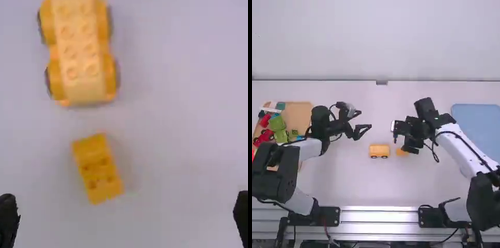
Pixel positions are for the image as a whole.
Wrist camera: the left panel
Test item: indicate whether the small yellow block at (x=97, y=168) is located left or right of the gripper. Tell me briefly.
Hmm, left.
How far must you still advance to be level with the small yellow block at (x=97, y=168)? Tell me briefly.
3.7 inches from the fingertips.
